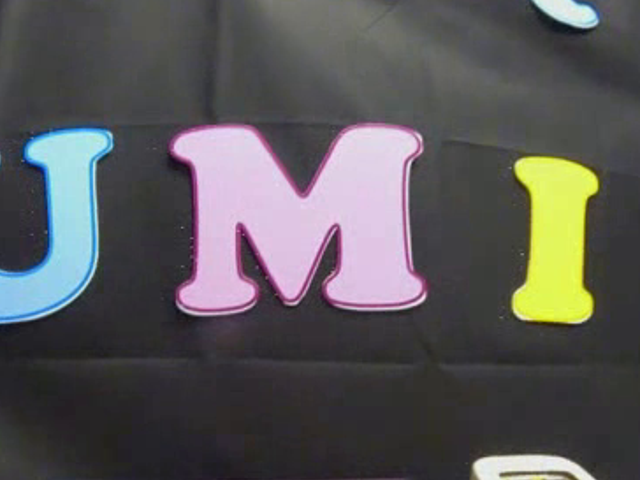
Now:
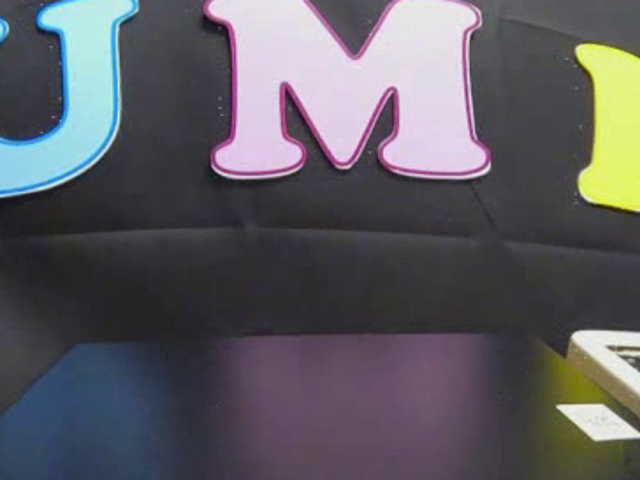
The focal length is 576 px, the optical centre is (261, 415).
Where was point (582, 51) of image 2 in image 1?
[522, 166]
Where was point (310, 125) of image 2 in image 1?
[262, 264]
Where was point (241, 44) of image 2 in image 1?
[202, 185]
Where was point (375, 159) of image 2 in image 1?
[320, 294]
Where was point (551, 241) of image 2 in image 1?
[486, 360]
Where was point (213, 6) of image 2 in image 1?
[178, 144]
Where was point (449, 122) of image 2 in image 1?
[388, 255]
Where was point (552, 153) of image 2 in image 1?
[488, 275]
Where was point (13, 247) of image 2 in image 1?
[9, 367]
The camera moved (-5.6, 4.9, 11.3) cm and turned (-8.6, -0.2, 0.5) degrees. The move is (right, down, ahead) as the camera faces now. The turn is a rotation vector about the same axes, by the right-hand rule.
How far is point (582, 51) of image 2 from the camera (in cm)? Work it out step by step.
Same point in image 1: (522, 166)
Lens distortion: too large to triangulate
Depth by eye ≈ 55.8 cm
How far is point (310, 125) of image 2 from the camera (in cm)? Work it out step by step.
Same point in image 1: (262, 264)
Lens distortion: too large to triangulate
Depth by eye ≈ 60.4 cm
